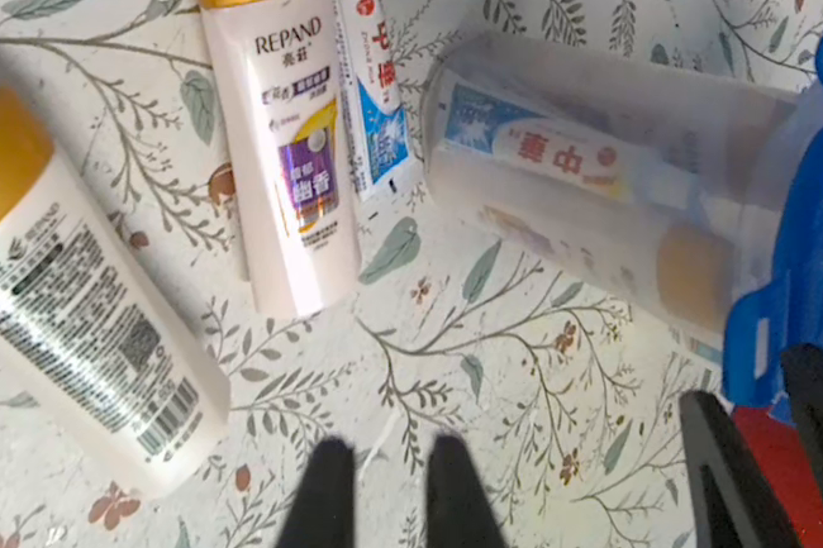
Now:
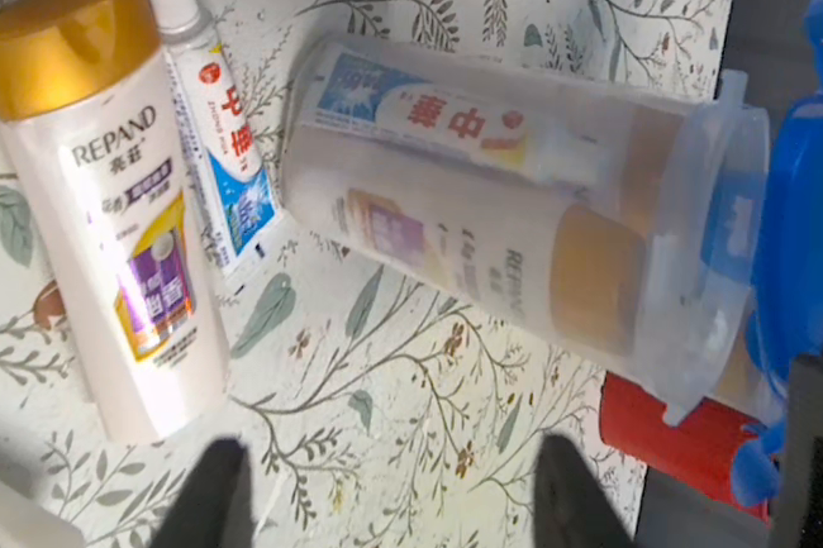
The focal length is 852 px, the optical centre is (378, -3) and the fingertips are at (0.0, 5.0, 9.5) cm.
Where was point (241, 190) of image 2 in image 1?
[382, 122]
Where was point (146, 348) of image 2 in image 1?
[295, 227]
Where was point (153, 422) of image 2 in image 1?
[294, 298]
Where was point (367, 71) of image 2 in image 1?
[495, 53]
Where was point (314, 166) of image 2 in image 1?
[444, 132]
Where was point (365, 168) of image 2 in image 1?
[487, 142]
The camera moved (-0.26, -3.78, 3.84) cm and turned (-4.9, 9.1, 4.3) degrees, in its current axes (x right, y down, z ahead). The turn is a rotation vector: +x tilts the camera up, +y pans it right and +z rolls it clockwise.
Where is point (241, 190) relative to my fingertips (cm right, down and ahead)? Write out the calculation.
Same point in image 1: (382, 122)
Lens distortion: small
Corrected for the turn = (382, 122) rotated by (4.9, -9.1, -4.3) degrees = (253, 54)
Disparity in y = 54 - 190 = -136 px
Pixels from centre = 54 - (-3) = 57 px
Depth = (focal length * move down - pixels from centre * move ahead) / disparity = (852 * (-3.78) - 57 * 3.84) / (-136) = (-3220.56 - 218.88) / (-136) = -3439.44 / (-136) = 25.3 cm
Right of the camera: about -4.1 cm
Down from the camera: about 5.4 cm
From the fingertips = (right, down, depth) - fingertips = (-4.1, 5.4, 25.3) - (0.0, 5.0, 9.5) = (-4.1, 0.4, 15.8) cm
Between the fingers? no
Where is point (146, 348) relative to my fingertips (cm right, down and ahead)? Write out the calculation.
Same point in image 1: (295, 227)
Lens distortion: small
Corrected for the turn = (295, 227) rotated by (4.9, -9.1, -4.3) degrees = (173, 166)
Disparity in y = 166 - 348 = -182 px
Pixels from centre = 166 - (-3) = 169 px
Depth = (focal length * move down - pixels from centre * move ahead) / disparity = (852 * (-3.78) - 169 * 3.84) / (-182) = (-3220.56 - 648.96) / (-182) = -3869.52 / (-182) = 21.3 cm
Right of the camera: about -5.8 cm
Down from the camera: about 8.2 cm
From the fingertips = (right, down, depth) - fingertips = (-5.8, 8.2, 21.3) - (0.0, 5.0, 9.5) = (-5.8, 3.2, 11.8) cm
Between the fingers? no
